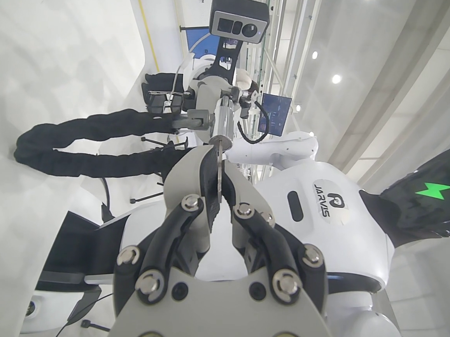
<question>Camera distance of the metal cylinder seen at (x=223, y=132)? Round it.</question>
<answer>The metal cylinder seen at (x=223, y=132) sits about 0.14 m away.</answer>
